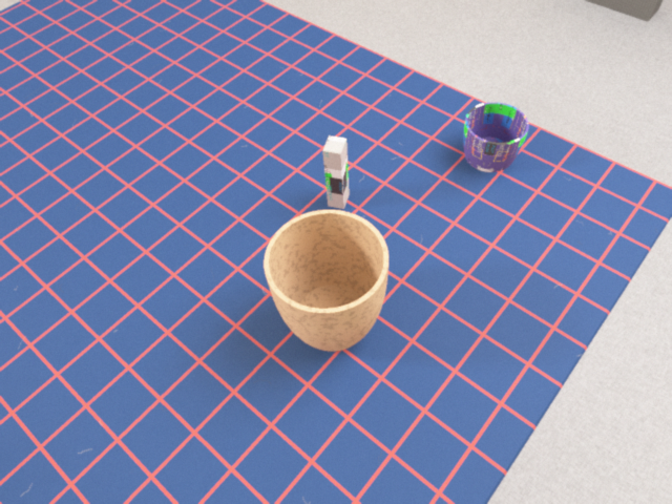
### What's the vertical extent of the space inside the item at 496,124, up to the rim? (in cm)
4.2

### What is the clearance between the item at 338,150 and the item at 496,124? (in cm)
12.6

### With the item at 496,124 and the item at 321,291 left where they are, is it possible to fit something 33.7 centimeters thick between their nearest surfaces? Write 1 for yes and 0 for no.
0

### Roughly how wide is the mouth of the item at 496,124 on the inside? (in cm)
5.7

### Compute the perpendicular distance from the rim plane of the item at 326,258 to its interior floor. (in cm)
8.6

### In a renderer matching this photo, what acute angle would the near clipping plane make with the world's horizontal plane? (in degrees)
35

